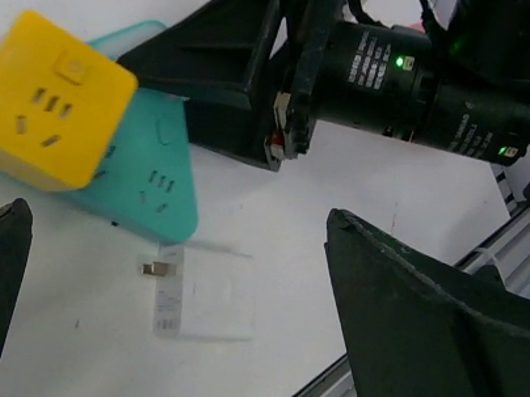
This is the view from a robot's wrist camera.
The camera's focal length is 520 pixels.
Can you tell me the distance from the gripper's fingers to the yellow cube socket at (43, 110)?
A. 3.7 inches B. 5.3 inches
A
